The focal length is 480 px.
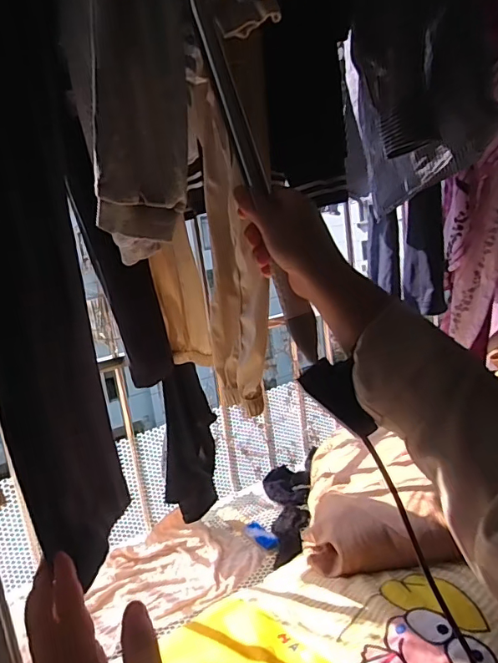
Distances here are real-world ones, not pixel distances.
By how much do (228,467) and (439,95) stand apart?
93.5 cm

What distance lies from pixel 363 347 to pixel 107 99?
34.5cm

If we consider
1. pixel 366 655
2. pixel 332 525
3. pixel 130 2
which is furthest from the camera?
pixel 332 525

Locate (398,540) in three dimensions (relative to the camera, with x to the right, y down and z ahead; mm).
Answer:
(214, 301, 689)

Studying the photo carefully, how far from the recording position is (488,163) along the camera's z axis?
104.0 cm

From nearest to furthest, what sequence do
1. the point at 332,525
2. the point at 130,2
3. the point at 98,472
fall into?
1. the point at 98,472
2. the point at 130,2
3. the point at 332,525

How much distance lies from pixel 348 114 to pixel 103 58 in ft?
2.172

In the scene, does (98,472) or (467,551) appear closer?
(467,551)

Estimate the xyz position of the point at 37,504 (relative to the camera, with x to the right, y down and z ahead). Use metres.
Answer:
(-0.146, 0.119, 0.330)

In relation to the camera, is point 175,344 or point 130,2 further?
point 175,344

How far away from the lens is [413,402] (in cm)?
33.6

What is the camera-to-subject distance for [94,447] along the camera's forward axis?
0.418 meters

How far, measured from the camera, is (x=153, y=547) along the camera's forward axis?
1080mm

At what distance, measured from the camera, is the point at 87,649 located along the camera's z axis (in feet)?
0.950

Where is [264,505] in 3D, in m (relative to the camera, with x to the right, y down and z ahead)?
(0.039, 0.440, 1.212)

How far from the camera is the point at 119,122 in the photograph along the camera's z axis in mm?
478

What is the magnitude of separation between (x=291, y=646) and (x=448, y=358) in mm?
451

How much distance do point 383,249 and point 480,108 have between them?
51.5 centimetres

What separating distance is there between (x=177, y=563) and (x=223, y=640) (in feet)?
1.483

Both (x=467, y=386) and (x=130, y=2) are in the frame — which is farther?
(x=130, y=2)

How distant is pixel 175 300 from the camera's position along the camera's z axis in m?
0.932

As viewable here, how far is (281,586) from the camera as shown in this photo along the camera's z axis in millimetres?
722

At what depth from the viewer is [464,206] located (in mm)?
1044
